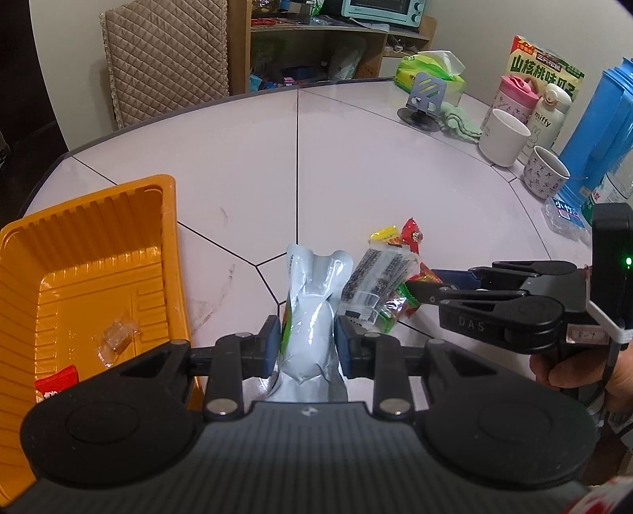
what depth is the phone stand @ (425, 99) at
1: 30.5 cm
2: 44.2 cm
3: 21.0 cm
2: 44.2 cm

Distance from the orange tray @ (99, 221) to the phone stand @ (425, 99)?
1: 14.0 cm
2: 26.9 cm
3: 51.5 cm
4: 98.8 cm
3: 51.5 cm

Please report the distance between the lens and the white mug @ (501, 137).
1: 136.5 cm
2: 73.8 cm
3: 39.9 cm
3: 39.9 cm

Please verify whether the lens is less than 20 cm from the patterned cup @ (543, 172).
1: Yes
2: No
2: No

